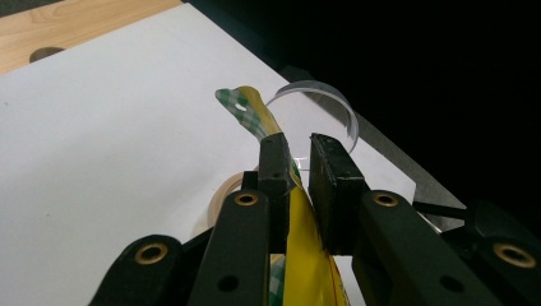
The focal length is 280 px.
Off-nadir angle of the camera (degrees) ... 40
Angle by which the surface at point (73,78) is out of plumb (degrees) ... 90
